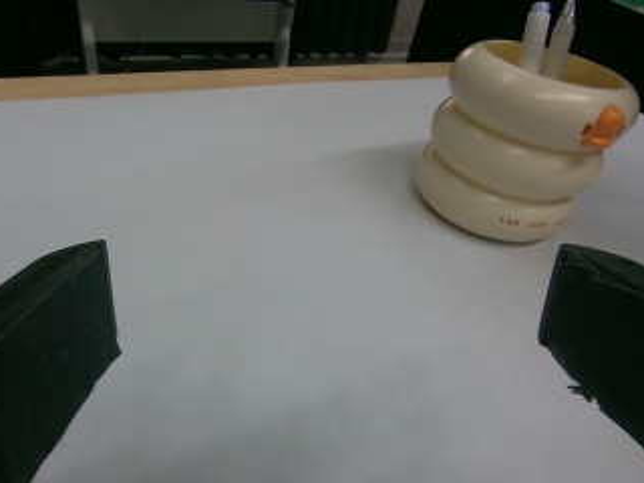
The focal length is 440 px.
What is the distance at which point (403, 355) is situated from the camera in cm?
20.4

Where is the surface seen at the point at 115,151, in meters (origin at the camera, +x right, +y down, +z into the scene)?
(-0.140, -0.061, 0.285)

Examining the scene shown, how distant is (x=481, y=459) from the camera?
173mm

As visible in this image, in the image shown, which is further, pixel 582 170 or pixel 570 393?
pixel 582 170

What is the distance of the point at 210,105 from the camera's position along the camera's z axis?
365 millimetres

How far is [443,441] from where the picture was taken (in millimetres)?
175

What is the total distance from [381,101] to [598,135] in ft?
0.788

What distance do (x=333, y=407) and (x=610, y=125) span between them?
195 mm

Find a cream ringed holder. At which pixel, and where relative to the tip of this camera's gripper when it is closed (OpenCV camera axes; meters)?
(524, 141), offset (0.108, -0.061, 0.130)

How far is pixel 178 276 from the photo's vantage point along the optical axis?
0.212 meters

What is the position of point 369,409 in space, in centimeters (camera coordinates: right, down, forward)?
(1.9, 6.8, 17.9)

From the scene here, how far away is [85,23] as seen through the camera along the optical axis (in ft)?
4.490

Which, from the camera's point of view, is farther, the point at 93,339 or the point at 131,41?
the point at 131,41

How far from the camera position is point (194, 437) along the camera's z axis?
155 millimetres

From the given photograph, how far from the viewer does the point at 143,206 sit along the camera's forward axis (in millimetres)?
247

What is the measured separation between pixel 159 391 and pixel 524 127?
0.218 m

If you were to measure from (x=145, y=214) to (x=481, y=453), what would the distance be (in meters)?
0.202

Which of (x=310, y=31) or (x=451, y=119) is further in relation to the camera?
(x=310, y=31)
